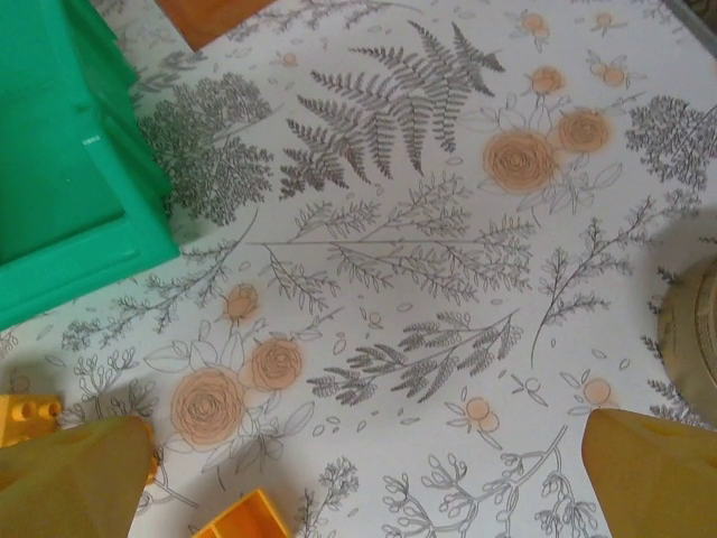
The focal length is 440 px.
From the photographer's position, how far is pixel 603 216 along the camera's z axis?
9.21 inches

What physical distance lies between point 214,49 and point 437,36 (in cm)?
14.8

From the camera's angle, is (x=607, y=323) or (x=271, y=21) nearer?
(x=607, y=323)

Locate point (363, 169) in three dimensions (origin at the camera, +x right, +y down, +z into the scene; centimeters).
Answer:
(0.1, -5.8, 25.6)

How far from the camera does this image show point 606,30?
0.877 ft

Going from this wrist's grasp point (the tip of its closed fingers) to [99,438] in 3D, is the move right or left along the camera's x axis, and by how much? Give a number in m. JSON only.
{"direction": "left", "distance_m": 0.049}

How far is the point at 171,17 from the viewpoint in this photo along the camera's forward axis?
28.2 centimetres

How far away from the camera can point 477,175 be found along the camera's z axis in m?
0.248

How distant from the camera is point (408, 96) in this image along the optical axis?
10.51 inches

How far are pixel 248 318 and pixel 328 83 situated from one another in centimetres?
15.5

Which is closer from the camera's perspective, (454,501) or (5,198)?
(454,501)

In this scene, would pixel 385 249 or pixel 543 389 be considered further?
pixel 385 249

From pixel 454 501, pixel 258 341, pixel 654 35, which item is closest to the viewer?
pixel 454 501

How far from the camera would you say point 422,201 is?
0.246 meters

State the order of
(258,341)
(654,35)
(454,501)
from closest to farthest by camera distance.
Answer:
(454,501) → (258,341) → (654,35)

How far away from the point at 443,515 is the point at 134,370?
173mm

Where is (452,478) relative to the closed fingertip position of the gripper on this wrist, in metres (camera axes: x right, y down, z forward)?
(0.041, 0.063, 0.111)

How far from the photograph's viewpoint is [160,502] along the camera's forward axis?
0.213 m

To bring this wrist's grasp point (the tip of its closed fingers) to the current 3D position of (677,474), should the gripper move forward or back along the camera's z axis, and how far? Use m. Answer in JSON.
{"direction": "back", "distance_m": 0.025}

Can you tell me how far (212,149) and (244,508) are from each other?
0.654ft

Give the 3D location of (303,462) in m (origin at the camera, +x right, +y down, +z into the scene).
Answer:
(-0.029, 0.095, 0.213)

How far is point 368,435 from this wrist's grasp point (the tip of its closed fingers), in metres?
0.129

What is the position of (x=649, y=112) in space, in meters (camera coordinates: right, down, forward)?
(0.165, -0.090, 0.249)

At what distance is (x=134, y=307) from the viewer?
24.4 cm

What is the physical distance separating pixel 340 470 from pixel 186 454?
78 mm

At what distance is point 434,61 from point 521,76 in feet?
0.178

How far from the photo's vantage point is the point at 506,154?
9.83 inches
